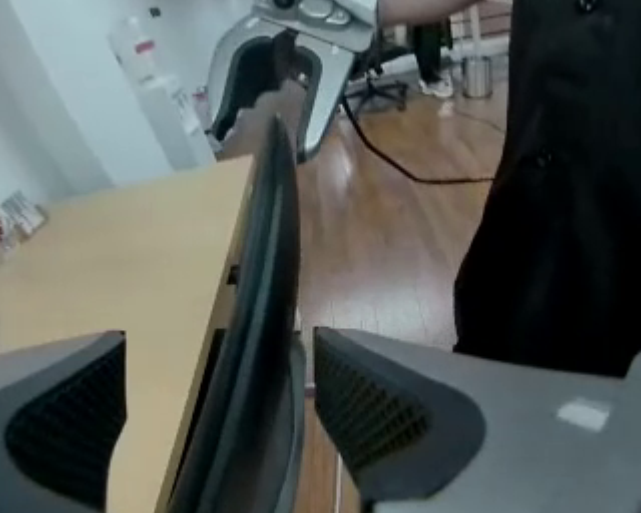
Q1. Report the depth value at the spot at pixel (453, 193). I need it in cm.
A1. Estimated at 159.7 cm.

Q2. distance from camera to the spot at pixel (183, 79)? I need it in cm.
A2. Estimated at 241.5 cm.

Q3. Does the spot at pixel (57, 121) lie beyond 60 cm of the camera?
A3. yes

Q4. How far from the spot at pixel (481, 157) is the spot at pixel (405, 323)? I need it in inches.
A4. About 45.8 in.

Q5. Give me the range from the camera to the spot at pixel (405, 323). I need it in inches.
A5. About 47.3 in from the camera.

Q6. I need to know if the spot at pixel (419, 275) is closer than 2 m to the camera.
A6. yes

